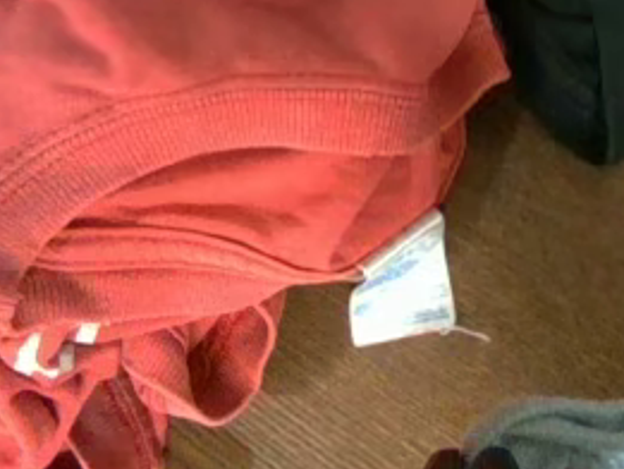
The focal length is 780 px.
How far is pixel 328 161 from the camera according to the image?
0.681 ft

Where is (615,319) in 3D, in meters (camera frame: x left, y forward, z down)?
(-0.090, 0.219, 0.026)

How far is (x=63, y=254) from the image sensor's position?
204 millimetres

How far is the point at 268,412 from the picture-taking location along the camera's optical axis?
9.88 inches

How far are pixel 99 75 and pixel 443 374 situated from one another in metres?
0.126

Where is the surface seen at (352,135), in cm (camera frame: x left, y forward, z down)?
(-1.1, 20.0, -2.5)

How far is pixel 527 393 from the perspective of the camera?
0.226 meters

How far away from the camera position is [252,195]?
209 mm

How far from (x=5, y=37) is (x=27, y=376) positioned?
0.083m

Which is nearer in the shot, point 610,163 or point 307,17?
point 307,17

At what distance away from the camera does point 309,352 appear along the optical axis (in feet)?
0.816

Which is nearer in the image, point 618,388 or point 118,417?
point 618,388

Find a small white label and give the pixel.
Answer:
(402,283)

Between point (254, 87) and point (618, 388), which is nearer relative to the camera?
point (254, 87)

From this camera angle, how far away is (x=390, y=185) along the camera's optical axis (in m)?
0.217

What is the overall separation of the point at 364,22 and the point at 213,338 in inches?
4.24

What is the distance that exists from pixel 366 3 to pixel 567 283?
0.330ft

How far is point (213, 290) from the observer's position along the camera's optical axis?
0.709 ft
